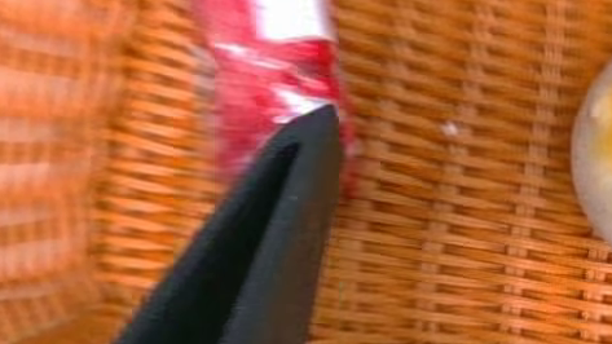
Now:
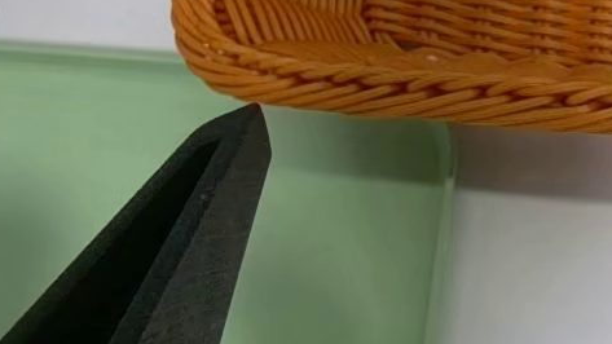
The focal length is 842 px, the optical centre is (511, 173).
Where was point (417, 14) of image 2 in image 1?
[169, 261]
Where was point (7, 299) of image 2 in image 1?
out of view
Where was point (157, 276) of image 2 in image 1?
on the gripper
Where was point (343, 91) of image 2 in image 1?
out of view
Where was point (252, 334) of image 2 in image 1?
out of view
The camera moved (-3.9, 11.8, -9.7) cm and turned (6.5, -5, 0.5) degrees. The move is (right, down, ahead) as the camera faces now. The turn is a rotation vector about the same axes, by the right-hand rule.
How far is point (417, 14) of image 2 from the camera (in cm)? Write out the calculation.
Same point in image 1: (169, 261)
Lens distortion: small
With the camera's turn undone = (169, 261) rotated by (-6.5, 5, -0.5) degrees = (248, 358)
Parallax in y = 358 − 14 = 344 px
Pixels from centre = 358 − 173 = 185 px
Depth = (focal length × move down − pixels from centre × move ahead) ÷ parallax = (842 × 11.8 − 185 × (-9.7)) ÷ 344 = (9935.6 − (-1794.5)) ÷ 344 = 11730.1 ÷ 344 = 34.1 cm
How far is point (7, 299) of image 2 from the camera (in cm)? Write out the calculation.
Same point in image 1: out of view, so can't triangulate
Depth ≈ 34.9 cm
